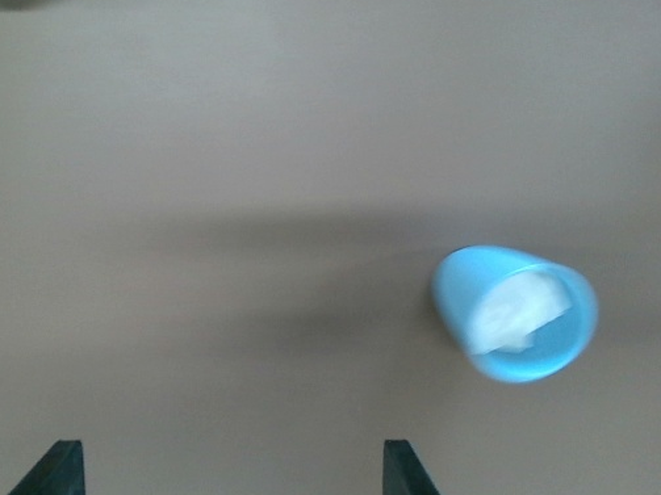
left or right the sky-blue cup seen at column 471, row 272: right
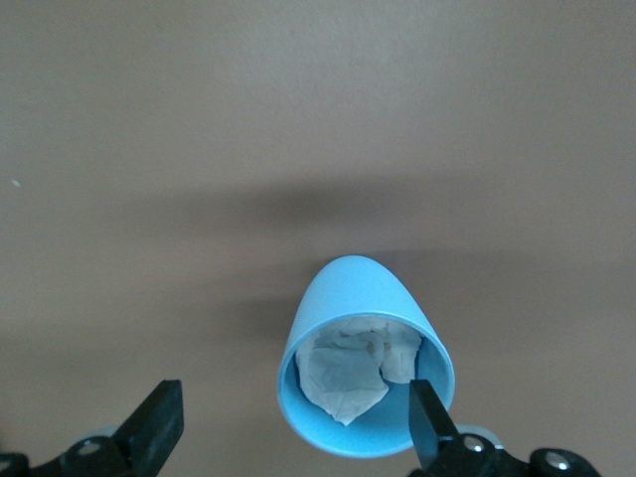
left or right the sky-blue cup: right
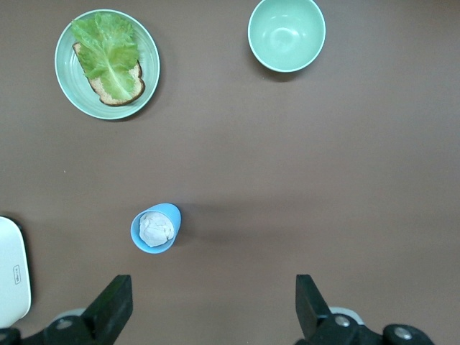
left or right the sky-blue cup seen at column 168, row 210: left
